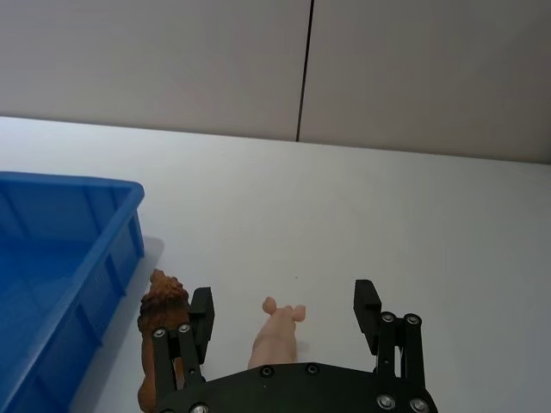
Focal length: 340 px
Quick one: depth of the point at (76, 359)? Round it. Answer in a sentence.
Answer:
The point at (76, 359) has a depth from the camera of 22 cm.
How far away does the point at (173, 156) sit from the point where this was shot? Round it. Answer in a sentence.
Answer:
The range from the camera to the point at (173, 156) is 48 cm.
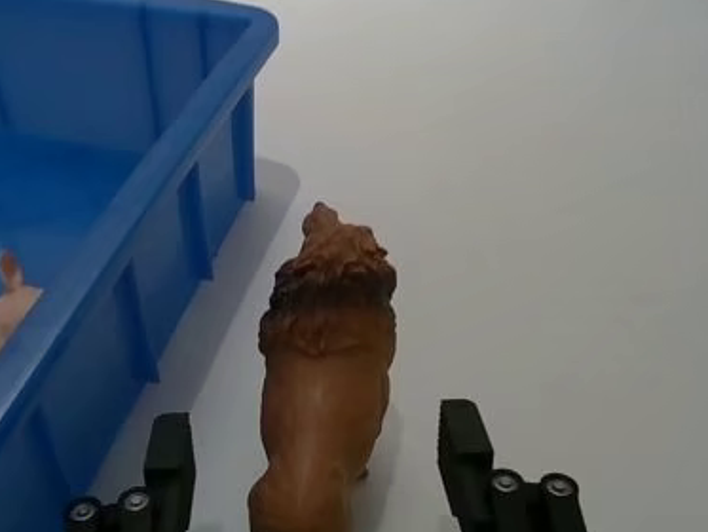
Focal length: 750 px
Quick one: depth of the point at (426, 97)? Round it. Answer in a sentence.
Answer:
The point at (426, 97) has a depth from the camera of 37 cm.
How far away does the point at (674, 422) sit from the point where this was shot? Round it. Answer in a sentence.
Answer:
The range from the camera to the point at (674, 422) is 24 cm.
